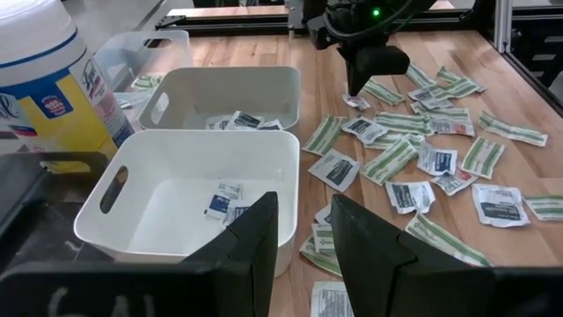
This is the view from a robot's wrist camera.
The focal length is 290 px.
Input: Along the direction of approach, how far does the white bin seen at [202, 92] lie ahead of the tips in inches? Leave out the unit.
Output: 14
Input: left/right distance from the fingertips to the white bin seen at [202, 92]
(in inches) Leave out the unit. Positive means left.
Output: 5
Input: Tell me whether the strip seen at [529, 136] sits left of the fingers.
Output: no
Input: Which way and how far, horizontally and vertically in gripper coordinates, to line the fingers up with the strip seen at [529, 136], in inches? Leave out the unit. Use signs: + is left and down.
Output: (-13, 2)
